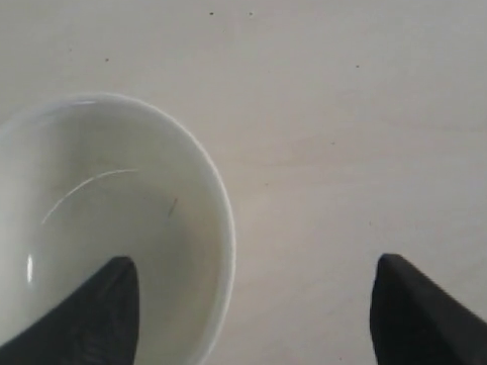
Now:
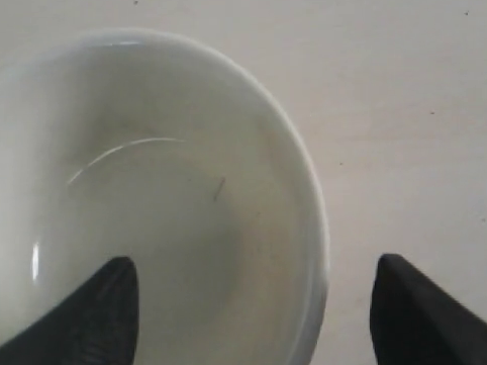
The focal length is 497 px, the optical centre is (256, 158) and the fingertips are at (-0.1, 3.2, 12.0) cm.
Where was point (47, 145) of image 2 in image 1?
[37, 179]
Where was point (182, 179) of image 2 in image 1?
[144, 201]
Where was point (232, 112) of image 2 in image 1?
[174, 151]
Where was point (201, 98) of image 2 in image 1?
[152, 141]
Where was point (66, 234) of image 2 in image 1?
[52, 248]
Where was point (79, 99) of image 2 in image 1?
[61, 143]
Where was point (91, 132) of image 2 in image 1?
[71, 168]
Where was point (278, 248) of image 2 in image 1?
[218, 252]
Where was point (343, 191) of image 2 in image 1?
[268, 206]
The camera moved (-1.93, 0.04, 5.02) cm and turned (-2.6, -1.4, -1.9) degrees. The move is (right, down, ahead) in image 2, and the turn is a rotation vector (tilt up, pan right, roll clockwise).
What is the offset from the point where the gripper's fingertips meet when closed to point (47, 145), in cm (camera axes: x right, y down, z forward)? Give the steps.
Match in image 1: (37, 179)
Lens distortion: small
Without the rotation = (37, 179) rotated by (2.6, 1.4, 1.9) degrees = (51, 149)
Parallax in x = 51 − 47 = 4 px, too small to triangulate
Depth ≈ 16.5 cm
Right of the camera = (x − centre x) × depth ÷ focal length = (47 − 256) × 16.5 ÷ 497 = -6.9 cm
Down from the camera = (y − centre y) × depth ÷ focal length = (145 − 158) × 16.5 ÷ 497 = -0.4 cm
Offset = (right, down, depth) − fingertips = (-6.9, -0.4, 16.5) − (-0.1, 3.2, 12.0) = (-6.8, -3.6, 4.5) cm
Between the fingers? no
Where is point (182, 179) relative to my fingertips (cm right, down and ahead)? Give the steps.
Match in image 1: (144, 201)
Lens distortion: small
Without the rotation = (144, 201) rotated by (2.6, 1.4, 1.9) degrees = (156, 175)
Parallax in x = 156 − 182 = -26 px
Pixels from centre = 156 − 256 = -100 px
Depth = (focal length × move right − pixels from centre × move ahead) ÷ parallax = (497 × (-1.93) − (-100) × 5.02) ÷ (-26) = (-959.21 − (-502)) ÷ (-26) = -457.21 ÷ (-26) = 17.6 cm
Right of the camera = (x − centre x) × depth ÷ focal length = (182 − 256) × 17.6 ÷ 497 = -2.6 cm
Down from the camera = (y − centre y) × depth ÷ focal length = (179 − 158) × 17.6 ÷ 497 = 0.7 cm
Offset = (right, down, depth) − fingertips = (-2.6, 0.7, 17.6) − (-0.1, 3.2, 12.0) = (-2.5, -2.5, 5.6) cm
Between the fingers? no
